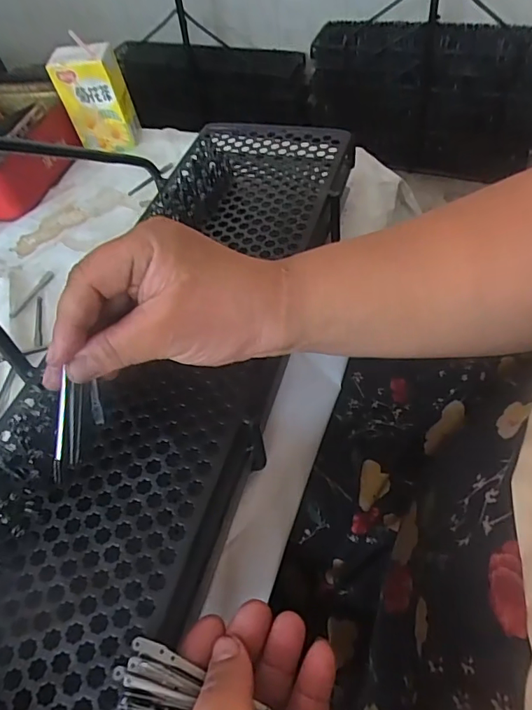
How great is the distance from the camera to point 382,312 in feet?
0.91

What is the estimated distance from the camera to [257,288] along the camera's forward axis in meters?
0.26

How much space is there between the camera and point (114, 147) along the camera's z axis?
23.42 inches

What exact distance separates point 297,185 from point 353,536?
281mm

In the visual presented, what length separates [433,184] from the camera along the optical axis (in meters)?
1.37

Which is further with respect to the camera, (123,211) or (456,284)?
(123,211)

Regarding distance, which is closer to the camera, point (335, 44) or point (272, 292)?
point (272, 292)

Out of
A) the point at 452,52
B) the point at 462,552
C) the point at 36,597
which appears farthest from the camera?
the point at 452,52

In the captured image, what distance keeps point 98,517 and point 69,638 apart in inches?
2.16

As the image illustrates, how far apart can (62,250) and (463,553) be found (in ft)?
1.44

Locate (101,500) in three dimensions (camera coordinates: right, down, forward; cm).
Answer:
(-8.6, 7.6, 26.3)

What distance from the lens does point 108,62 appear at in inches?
20.54

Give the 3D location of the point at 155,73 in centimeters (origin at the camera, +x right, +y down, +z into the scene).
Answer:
(-31.0, -78.7, 140.0)

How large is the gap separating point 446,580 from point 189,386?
6.90 inches

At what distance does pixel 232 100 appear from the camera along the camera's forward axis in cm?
134.9

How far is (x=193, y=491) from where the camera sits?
0.26 m

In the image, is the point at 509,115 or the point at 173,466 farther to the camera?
the point at 509,115

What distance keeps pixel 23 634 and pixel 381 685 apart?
7.58 inches

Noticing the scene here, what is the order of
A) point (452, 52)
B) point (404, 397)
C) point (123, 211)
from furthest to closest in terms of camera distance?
point (452, 52) → point (123, 211) → point (404, 397)

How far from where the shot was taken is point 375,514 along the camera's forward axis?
0.38 m

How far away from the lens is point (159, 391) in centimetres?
30.0

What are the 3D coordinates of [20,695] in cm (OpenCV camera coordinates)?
(-10.4, 14.5, 21.3)

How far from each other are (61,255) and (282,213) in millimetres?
239
